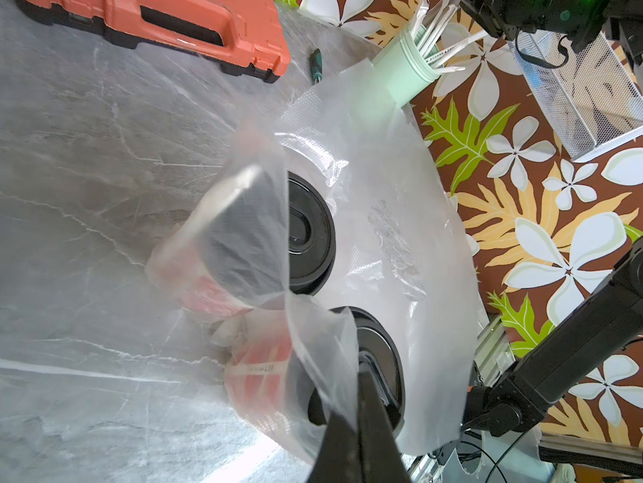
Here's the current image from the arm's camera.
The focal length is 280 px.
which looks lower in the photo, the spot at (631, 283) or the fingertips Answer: the fingertips
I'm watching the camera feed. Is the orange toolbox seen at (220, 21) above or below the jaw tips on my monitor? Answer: above
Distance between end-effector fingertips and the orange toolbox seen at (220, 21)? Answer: approx 427 mm
